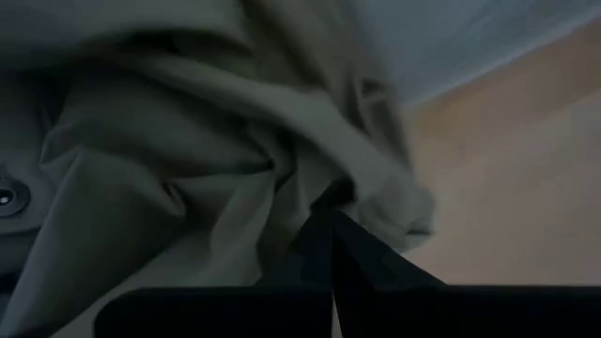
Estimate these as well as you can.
Q1. what depth is the surface at (322, 265) at
A1. About 6.7 cm.

Q2. Along the camera's optical axis, how much farther is the surface at (409, 113) than the surface at (396, 265)?
A2. Around 15.7 cm deeper.

Q3. Is the surface at (577, 154) nearer the camera than the surface at (430, 253) is?
A3. No.

Q4. How much distance separates the camera from the surface at (440, 90)?
A4. Roughly 23.2 cm from the viewpoint.

Q5. Give me the range from the camera to the surface at (508, 267).
A5. Its depth is about 22.0 cm.

Q6. Calculate the distance from the surface at (396, 265) to the surface at (508, 267).
A6. Estimated: 20.7 cm.

Q7. How much is the distance from the surface at (322, 265) to the surface at (430, 253)?
A7. 17.1 cm or so.

